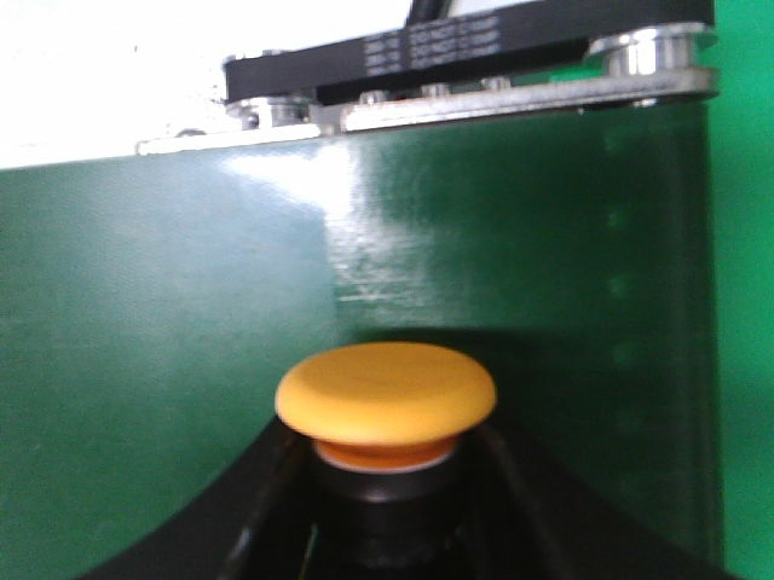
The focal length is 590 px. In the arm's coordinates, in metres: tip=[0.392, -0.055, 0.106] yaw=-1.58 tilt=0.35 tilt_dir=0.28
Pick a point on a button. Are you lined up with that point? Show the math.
Button: pixel (385, 393)
Where the gripper would land: (398, 439)
Gap right in the picture ≈ 0.001 m
Gap up in the picture ≈ 0.014 m
Picture right, in the arm's axes = (cos(yaw), sin(yaw)) = (cos(-1.58), sin(-1.58)) = (-0.009, -1.000)
Picture up, in the arm's axes = (-sin(yaw), cos(yaw)) = (1.000, -0.009)
Move = gap right · picture right + gap up · picture up = 0.001 · (-0.009, -1.000) + 0.014 · (1.000, -0.009) = (0.014, -0.001) m
Target = tip + move = (0.392, -0.055) + (0.014, -0.001) = (0.406, -0.056) m
Length of the move = √(0.014² + (-0.001)²) = 0.014 m
Lined up (within 0.02 m)? 0.014 < 0.02, so yes
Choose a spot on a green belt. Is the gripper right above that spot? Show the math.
Green belt: pixel (145, 302)
Where the gripper would land: (398, 439)
Gap right in the picture ≈ -0.061 m
Gap up in the picture ≈ 0.026 m
Picture right, in the arm's axes = (cos(yaw), sin(yaw)) = (cos(-1.58), sin(-1.58)) = (-0.009, -1.000)
Picture up, in the arm's axes = (-sin(yaw), cos(yaw)) = (1.000, -0.009)
Move = gap right · picture right + gap up · picture up = -0.061 · (-0.009, -1.000) + 0.026 · (1.000, -0.009) = (0.027, 0.061) m
Target = tip + move = (0.392, -0.055) + (0.027, 0.061) = (0.419, 0.006) m
Length of the move = √(0.027² + 0.061²) = 0.067 m
Lined up (within 0.02 m)? 0.067 ≥ 0.02, so no
